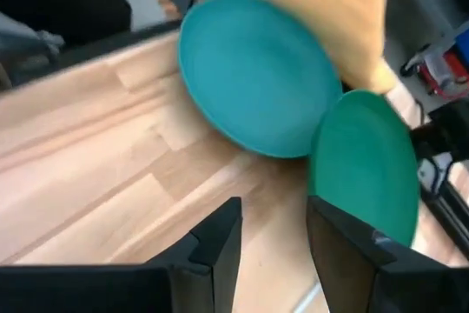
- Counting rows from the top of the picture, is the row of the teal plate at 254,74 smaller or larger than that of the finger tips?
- Smaller.
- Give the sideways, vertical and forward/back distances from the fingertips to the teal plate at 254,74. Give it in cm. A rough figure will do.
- Left: 0 centimeters / up: 3 centimeters / forward: 32 centimeters.
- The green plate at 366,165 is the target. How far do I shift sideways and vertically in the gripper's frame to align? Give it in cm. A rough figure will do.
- Right: 17 centimeters / down: 10 centimeters.
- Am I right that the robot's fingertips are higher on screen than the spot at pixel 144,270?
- Yes.
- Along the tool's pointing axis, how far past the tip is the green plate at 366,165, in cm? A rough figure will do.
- ~29 centimeters.
